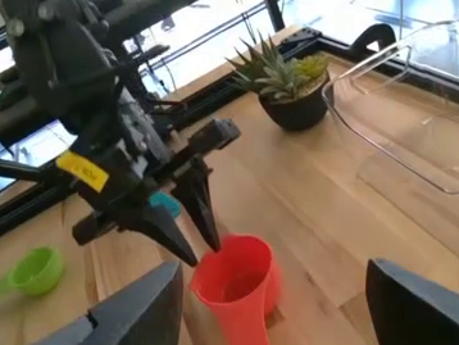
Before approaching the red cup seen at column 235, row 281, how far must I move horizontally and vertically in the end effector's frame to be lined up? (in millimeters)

16 left / 159 down

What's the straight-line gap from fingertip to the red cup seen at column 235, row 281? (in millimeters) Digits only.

308

